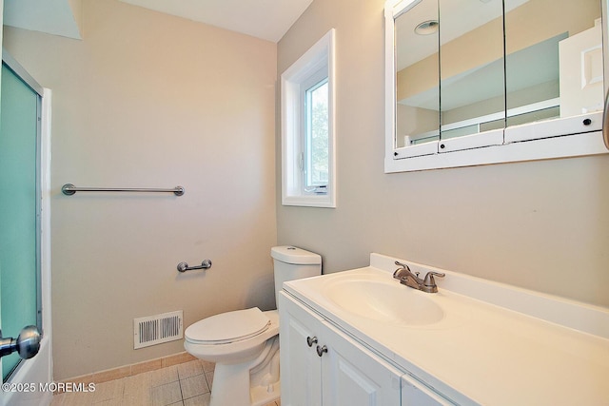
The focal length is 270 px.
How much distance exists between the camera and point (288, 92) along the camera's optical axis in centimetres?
196

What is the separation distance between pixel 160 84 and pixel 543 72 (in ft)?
6.26

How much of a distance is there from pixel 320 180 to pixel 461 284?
112cm

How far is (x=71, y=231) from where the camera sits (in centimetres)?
152

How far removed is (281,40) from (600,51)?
1.89 metres

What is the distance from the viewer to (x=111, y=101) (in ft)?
5.27

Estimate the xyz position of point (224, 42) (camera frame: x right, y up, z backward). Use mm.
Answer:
(-574, 1148, -1907)

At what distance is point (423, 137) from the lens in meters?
1.00

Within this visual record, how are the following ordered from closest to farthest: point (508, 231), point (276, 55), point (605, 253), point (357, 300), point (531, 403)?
point (531, 403), point (605, 253), point (508, 231), point (357, 300), point (276, 55)

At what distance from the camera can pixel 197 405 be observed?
1420 millimetres

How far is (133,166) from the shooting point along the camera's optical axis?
65.3 inches

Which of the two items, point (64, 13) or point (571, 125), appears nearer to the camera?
point (571, 125)

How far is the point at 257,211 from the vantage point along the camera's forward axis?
204 centimetres

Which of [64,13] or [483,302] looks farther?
[64,13]

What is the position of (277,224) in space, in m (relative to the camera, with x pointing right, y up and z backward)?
(-0.21, -0.17, -2.10)

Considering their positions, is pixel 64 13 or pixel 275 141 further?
pixel 275 141

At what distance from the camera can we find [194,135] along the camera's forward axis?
1814 mm

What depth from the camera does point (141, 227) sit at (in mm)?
1687

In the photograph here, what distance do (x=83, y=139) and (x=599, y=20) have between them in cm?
216

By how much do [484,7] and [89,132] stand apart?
1.96m

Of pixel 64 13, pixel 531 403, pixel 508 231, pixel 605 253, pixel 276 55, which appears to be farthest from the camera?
pixel 276 55

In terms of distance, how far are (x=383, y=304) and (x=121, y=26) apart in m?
2.12

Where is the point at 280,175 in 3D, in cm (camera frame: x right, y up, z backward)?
(-18, 21, -204)
